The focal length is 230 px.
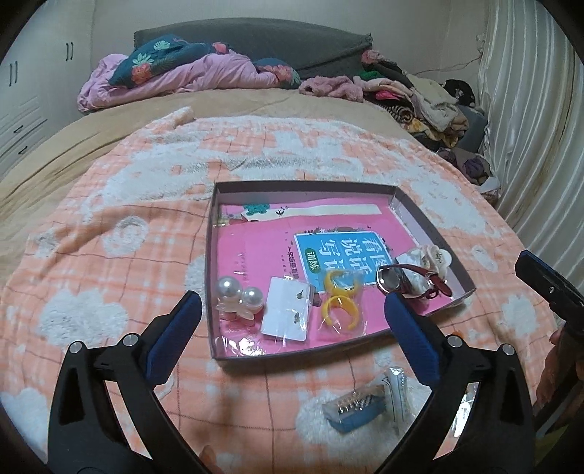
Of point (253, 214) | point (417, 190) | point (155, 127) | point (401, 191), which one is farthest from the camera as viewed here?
point (155, 127)

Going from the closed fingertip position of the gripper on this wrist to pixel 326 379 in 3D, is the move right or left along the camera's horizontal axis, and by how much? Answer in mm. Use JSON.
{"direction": "right", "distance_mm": 31}

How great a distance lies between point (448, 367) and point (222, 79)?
1.46 meters

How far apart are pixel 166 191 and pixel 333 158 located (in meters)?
0.35

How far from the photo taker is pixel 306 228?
11.60 inches

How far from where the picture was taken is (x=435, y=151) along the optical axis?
1.43 metres

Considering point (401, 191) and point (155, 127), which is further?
point (155, 127)

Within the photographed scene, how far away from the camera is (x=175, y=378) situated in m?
0.14

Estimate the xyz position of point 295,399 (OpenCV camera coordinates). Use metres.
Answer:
(0.003, 0.138, 0.149)

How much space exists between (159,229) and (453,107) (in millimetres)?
2049

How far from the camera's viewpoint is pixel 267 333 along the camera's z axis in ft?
0.58

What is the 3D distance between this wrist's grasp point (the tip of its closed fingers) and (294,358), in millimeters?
87

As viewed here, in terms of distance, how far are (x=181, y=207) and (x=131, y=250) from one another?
0.294 ft

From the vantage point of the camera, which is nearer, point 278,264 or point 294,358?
point 294,358

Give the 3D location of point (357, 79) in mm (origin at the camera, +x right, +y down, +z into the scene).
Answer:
(563, -1316, 1547)

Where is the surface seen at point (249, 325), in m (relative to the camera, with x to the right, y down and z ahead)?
(-0.039, 0.085, 0.190)

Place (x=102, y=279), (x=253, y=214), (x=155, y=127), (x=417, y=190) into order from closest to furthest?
(x=102, y=279), (x=253, y=214), (x=417, y=190), (x=155, y=127)

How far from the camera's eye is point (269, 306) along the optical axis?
197 millimetres

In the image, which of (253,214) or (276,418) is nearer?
(276,418)

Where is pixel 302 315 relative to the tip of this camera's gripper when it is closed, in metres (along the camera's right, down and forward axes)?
(0.010, 0.041, 0.066)

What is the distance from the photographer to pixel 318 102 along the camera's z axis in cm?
100.3

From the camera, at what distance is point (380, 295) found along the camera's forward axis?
0.763 ft

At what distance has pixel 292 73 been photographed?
1193 mm

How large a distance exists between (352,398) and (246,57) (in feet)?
5.45

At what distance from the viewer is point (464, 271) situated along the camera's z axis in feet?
0.76

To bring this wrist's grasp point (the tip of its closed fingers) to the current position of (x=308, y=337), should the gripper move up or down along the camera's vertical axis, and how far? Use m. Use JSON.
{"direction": "down", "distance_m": 0.062}

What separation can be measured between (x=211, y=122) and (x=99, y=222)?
0.48 m
